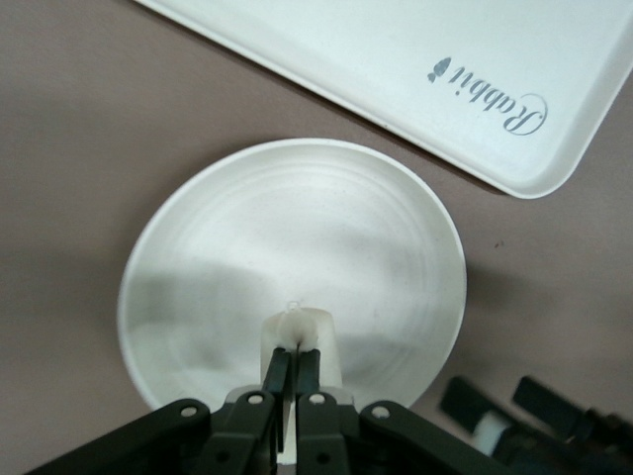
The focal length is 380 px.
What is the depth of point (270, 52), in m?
0.194
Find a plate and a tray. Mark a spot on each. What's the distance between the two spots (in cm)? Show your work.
Plate: at (317, 223), depth ~ 22.6 cm
Tray: at (501, 86), depth ~ 23.0 cm
Offset across the image ~ 13.9 cm
Depth offset = 23.0 - 22.6 = 0.4 cm
Total distance = sqrt(offset across the image**2 + depth offset**2) = sqrt(13.9**2 + 0.4**2) = 13.9 cm
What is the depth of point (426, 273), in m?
0.246
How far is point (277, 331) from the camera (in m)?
0.163
